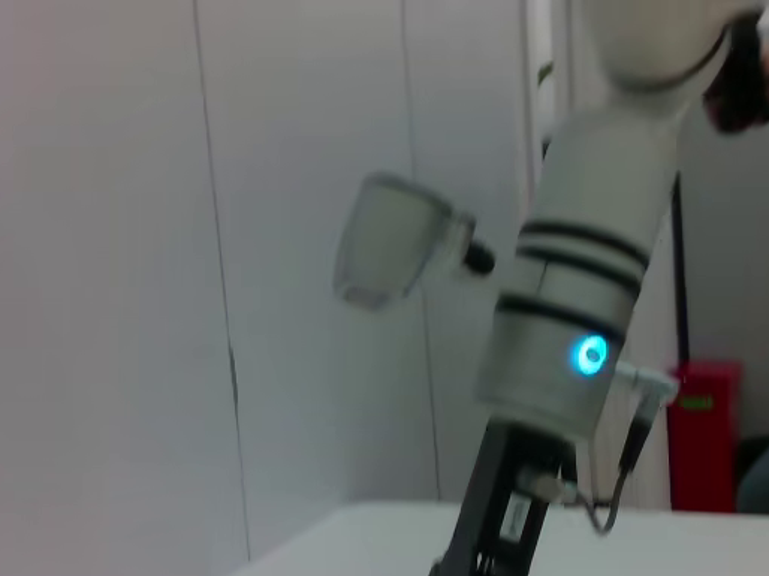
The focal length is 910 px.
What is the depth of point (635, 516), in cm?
79.7
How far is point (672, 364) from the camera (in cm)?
301.0
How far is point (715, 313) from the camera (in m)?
3.133
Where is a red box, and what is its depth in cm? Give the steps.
Position in the image: (703, 415)
Endpoints: (669, 435), (738, 438)
Apparent span = sqrt((738 - 669)^2 + (438 - 435)^2) = 69 px
Physical span ≈ 21.3 cm
Distance from the camera = focal length * physical span / apparent span = 910 * 21.3 / 69 = 280.9 cm
